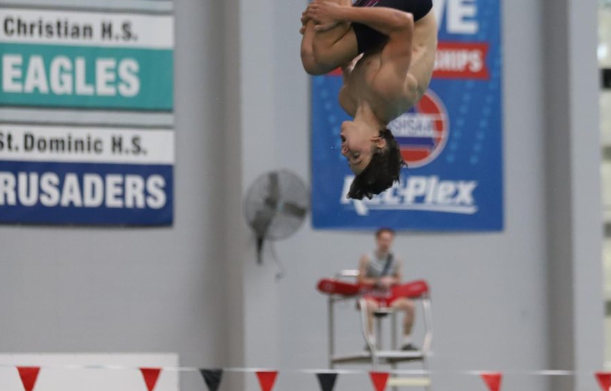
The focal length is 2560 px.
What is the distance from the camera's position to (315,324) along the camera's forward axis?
1931cm

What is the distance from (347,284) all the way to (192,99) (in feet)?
7.68

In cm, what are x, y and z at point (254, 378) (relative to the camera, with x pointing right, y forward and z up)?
(-37, 1852, -132)

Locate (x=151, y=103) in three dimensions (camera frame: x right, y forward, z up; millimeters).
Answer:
(-1150, 19155, 689)

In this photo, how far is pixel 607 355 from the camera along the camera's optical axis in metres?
20.5

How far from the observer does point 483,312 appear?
65.5 feet

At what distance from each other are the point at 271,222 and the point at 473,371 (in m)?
2.70

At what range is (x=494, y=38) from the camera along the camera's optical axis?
66.1 ft

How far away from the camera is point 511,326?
20080 mm

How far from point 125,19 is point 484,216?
3238 mm

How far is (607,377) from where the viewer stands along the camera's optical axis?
16.0 metres

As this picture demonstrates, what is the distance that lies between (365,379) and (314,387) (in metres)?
0.44

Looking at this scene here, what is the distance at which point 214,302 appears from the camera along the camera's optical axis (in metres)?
19.3

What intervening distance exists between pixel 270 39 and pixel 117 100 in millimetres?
1226

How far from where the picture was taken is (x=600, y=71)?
68.0ft

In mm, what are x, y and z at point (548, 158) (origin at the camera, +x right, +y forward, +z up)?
(1938, 20453, 299)

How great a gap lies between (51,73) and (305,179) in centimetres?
209

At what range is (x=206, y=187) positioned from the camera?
63.6ft
